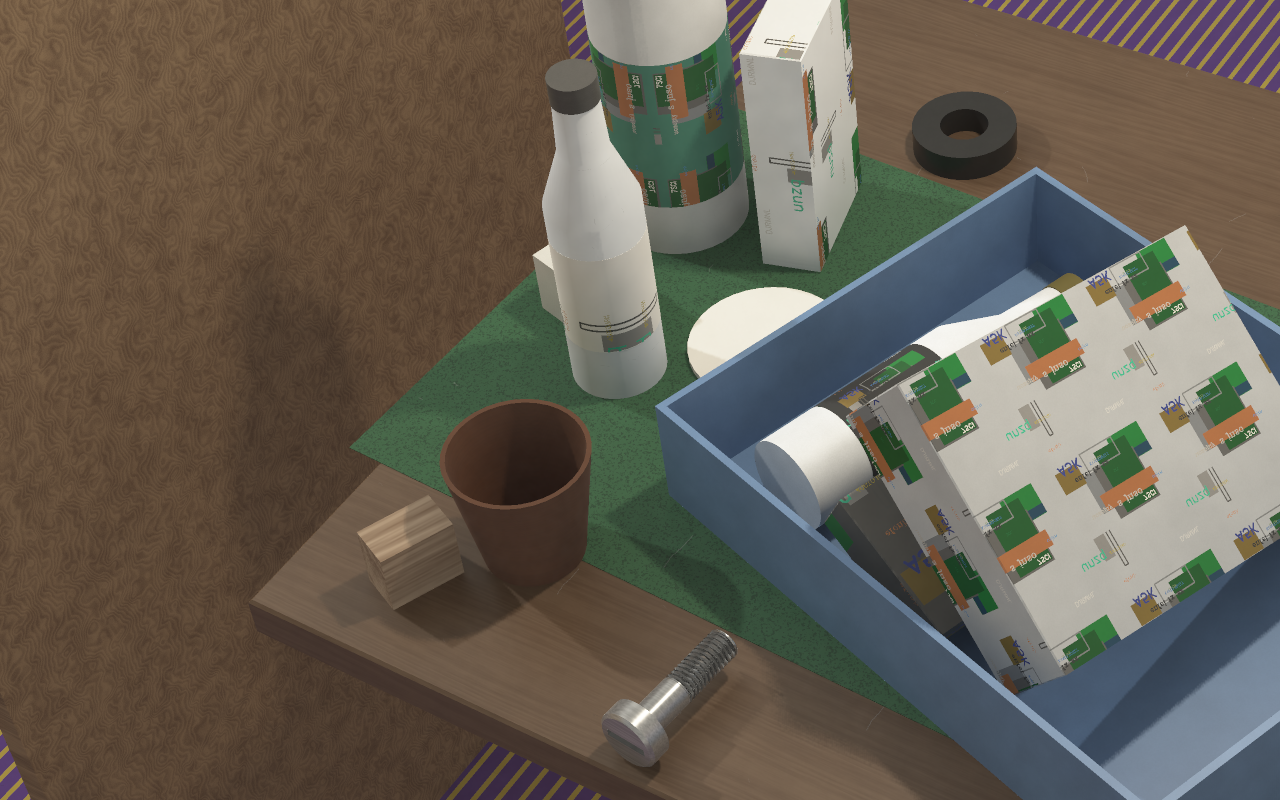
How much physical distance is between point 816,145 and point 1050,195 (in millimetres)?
147

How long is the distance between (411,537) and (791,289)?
0.320 m

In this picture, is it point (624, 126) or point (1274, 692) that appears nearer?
point (1274, 692)

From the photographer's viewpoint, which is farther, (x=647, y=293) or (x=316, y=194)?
(x=316, y=194)

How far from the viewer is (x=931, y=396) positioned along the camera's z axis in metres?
1.461

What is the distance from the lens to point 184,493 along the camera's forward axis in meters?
2.054

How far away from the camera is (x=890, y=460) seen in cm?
149.2

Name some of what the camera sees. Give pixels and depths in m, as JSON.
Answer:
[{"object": "box", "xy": [801, 127], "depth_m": 1.717}]

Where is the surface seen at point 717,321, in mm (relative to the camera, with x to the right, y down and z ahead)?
(49, -50, 1772)

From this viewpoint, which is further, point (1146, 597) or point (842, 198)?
point (842, 198)

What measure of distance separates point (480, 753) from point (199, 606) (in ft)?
1.671

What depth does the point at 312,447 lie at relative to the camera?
2174 mm

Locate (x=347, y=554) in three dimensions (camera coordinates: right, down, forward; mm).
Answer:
(-174, 92, 1672)

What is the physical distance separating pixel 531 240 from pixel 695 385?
0.734 metres

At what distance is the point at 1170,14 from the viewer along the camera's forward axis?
3212mm

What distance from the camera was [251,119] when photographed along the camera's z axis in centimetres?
197.6

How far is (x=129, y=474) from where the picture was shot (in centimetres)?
199.2

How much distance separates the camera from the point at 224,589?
213.7cm
